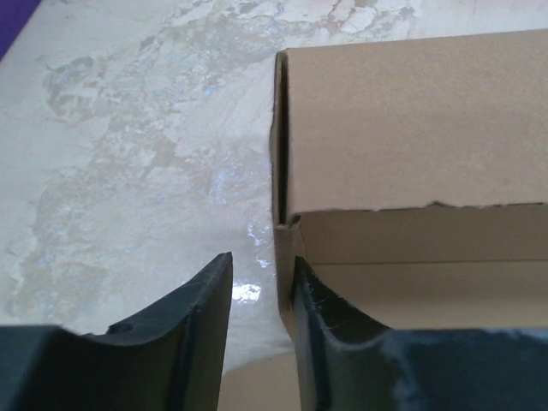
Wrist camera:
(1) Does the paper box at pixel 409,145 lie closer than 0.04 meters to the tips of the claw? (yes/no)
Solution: No.
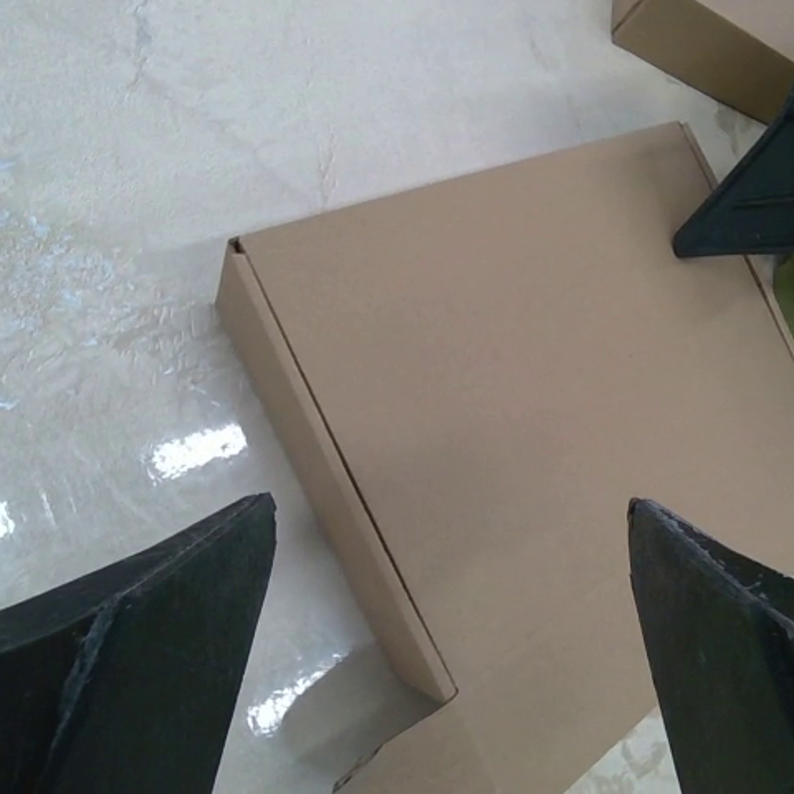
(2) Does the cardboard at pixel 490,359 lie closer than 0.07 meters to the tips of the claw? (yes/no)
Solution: No.
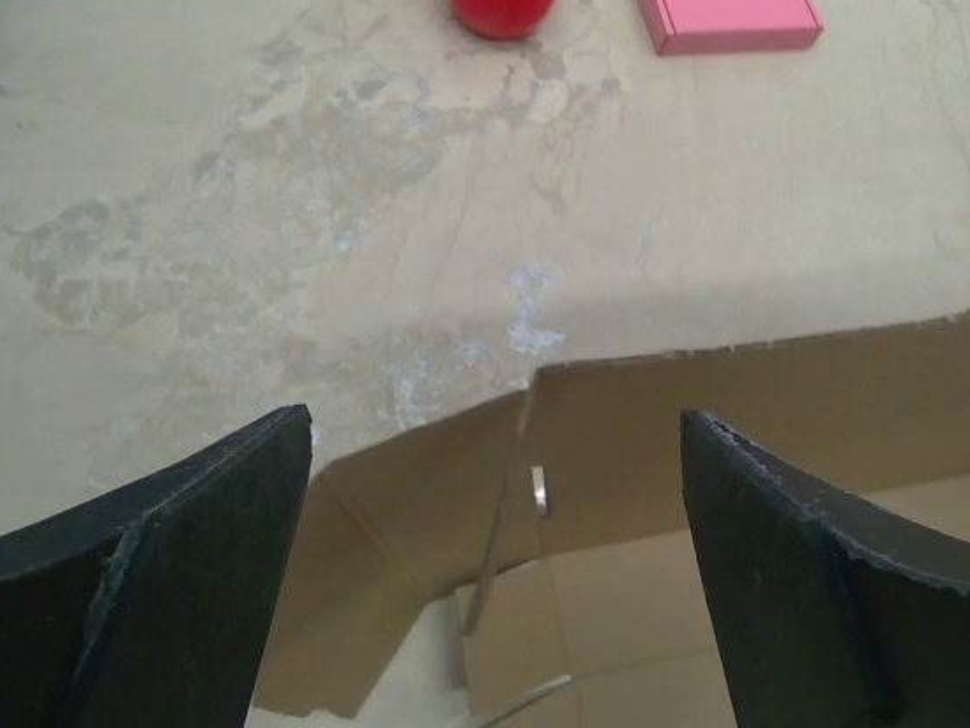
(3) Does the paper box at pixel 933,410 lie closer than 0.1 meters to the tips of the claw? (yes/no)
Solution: No.
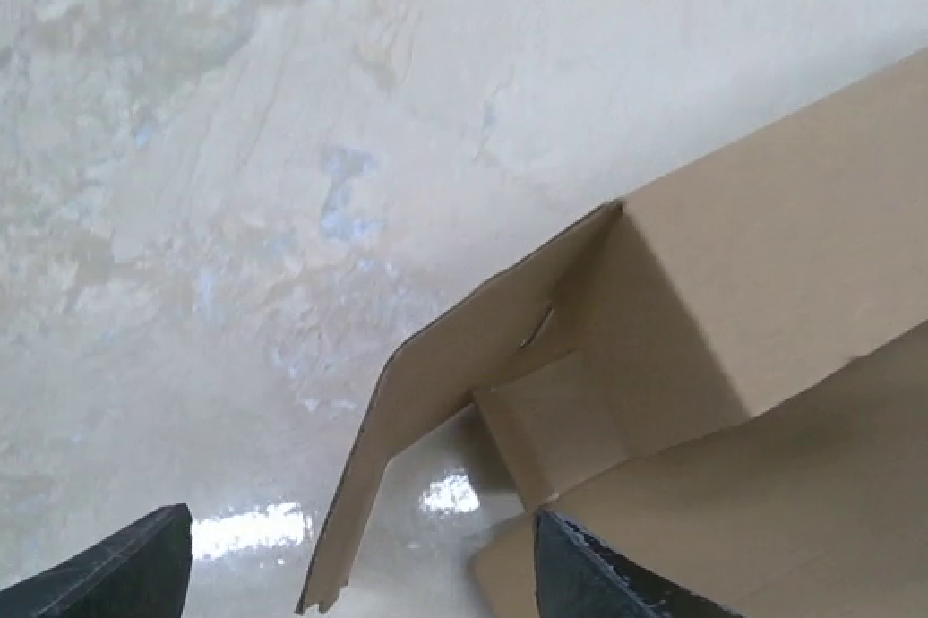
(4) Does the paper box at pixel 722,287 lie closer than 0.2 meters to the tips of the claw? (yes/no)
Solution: Yes.
